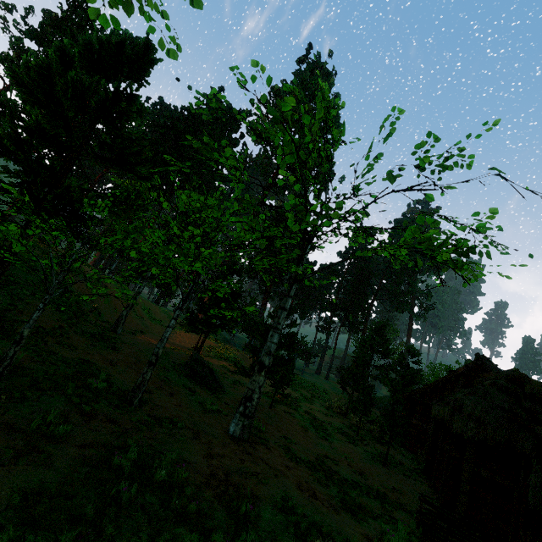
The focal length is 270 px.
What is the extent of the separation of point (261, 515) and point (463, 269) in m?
9.09

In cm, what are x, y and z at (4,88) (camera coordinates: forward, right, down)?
(2588, -2543, -1743)

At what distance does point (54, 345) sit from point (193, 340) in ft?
69.6

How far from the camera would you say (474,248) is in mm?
8766

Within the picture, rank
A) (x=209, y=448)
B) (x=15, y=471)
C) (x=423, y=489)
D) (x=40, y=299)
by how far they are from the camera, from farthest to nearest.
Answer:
(x=40, y=299) > (x=423, y=489) > (x=209, y=448) > (x=15, y=471)

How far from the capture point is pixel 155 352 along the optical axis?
862cm

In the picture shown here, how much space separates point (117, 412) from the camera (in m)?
7.42

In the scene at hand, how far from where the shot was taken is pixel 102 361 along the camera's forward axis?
1134cm

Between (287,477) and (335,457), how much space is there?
6600mm

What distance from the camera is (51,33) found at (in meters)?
25.6

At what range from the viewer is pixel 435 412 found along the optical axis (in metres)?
14.2

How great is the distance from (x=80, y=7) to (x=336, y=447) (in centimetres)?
4578

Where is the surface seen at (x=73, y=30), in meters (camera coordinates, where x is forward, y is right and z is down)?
(26.89, -19.62, -23.91)

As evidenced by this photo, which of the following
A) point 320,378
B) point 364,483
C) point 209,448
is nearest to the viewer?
point 209,448

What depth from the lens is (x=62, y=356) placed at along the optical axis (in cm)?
978

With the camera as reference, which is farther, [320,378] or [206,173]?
[320,378]

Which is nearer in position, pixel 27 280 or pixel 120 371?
pixel 120 371

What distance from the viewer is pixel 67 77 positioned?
10602mm

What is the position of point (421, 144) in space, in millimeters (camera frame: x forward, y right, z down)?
(9047, 5018, -4227)

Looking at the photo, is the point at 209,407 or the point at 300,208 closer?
the point at 300,208

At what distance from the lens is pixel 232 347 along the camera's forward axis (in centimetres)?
3728

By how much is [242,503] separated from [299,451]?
6960 millimetres

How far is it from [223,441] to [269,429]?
5163 millimetres
